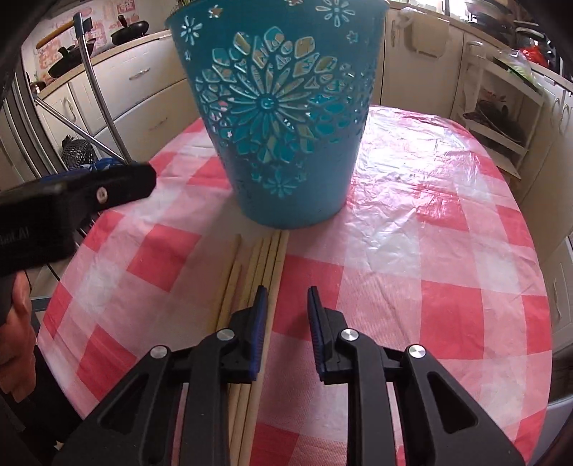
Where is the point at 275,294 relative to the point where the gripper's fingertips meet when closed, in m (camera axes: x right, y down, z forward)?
(-0.009, -0.002, 0.007)

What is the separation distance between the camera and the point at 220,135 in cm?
11.3

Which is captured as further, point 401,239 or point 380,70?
point 380,70

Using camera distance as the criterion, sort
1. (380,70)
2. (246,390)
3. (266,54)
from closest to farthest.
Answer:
1. (266,54)
2. (246,390)
3. (380,70)

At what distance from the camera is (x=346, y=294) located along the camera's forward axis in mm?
133

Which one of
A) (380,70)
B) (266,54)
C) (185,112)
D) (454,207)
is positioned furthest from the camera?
(185,112)

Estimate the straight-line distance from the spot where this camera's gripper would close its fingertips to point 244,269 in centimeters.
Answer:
4.1

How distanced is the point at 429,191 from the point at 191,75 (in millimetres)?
219

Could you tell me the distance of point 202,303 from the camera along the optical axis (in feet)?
0.447

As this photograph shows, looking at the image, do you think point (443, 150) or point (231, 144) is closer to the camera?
point (231, 144)

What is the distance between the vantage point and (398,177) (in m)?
0.197

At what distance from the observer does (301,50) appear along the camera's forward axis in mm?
65

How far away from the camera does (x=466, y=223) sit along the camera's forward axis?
0.155 m

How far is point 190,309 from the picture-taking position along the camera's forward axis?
13.4 centimetres

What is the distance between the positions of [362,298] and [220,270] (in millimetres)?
99

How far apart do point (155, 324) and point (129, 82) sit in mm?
1221

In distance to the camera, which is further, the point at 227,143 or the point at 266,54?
the point at 227,143

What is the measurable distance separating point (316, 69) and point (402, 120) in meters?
0.288

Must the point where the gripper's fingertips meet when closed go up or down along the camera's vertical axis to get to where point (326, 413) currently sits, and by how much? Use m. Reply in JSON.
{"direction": "down", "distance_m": 0.056}

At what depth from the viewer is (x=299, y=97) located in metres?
0.084

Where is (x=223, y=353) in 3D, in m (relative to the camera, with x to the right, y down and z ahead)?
(-0.024, 0.042, 0.071)

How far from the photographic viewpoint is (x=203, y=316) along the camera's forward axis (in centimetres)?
13.0

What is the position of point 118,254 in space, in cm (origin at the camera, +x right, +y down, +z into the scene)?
(-16.1, 1.4, 16.4)

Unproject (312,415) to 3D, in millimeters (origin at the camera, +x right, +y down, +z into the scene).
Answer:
(13, 93, 90)

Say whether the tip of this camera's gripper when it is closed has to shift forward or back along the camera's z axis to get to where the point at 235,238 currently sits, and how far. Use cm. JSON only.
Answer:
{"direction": "forward", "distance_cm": 3.8}

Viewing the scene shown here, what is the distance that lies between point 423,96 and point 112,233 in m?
1.207

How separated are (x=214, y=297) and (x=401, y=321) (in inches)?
4.80
